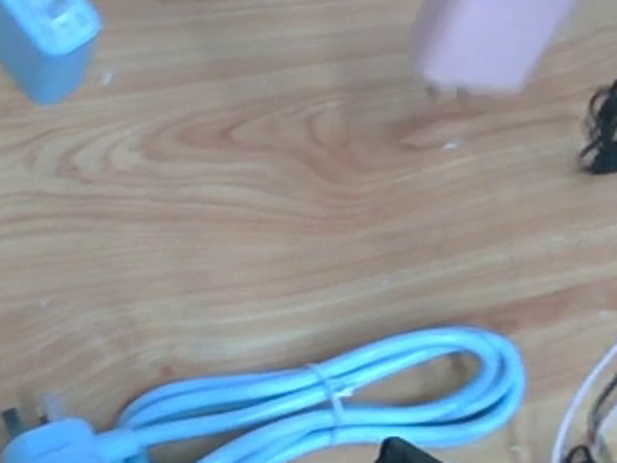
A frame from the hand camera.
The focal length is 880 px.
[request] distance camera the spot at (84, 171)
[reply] I'd estimate 0.361 metres.
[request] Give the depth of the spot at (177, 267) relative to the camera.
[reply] About 0.363 metres from the camera.
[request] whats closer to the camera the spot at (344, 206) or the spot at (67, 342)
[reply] It looks like the spot at (67, 342) is nearer.
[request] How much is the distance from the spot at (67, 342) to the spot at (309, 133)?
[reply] It's about 0.147 metres.
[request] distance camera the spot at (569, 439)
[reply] 0.409 metres, roughly.
